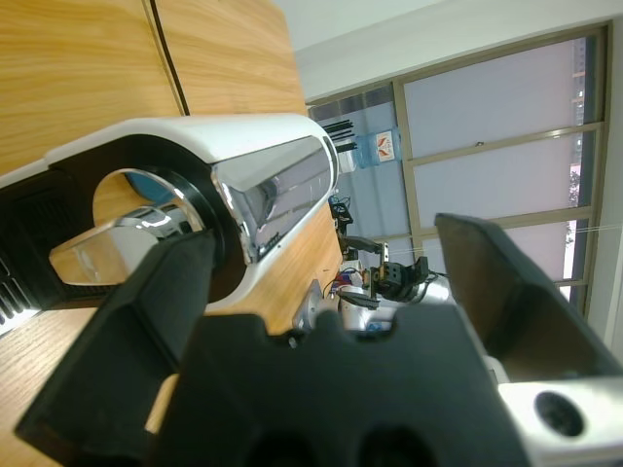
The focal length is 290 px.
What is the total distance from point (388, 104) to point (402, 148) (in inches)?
12.88

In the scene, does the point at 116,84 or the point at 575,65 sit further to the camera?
the point at 575,65

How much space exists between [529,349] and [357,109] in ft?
7.84

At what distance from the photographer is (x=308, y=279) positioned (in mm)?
789

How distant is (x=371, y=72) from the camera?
1920mm

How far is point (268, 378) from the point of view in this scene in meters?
0.05

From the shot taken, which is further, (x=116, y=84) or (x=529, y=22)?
(x=529, y=22)

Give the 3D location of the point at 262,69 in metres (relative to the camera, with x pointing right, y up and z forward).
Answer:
(-0.127, 0.416, 0.657)

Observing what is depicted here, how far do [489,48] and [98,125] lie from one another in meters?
2.27

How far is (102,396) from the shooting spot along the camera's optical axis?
2.51 inches

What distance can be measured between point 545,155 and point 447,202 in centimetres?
69.4

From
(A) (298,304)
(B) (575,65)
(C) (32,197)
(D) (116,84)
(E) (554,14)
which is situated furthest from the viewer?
(B) (575,65)

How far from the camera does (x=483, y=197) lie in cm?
219.3

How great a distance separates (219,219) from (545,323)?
0.12 metres

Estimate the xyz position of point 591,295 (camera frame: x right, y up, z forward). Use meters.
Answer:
(2.074, -0.326, 2.155)

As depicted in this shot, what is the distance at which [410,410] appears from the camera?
0.140 feet

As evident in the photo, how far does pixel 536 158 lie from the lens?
201.3cm

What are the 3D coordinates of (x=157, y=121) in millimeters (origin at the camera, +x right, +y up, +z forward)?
(-70, 57, 126)

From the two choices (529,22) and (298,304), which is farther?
(529,22)

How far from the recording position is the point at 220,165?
126 millimetres

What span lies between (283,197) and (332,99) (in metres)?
2.32

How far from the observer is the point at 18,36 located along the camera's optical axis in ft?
0.72

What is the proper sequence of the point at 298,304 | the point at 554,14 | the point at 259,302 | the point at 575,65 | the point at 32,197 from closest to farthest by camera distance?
the point at 32,197, the point at 259,302, the point at 298,304, the point at 554,14, the point at 575,65
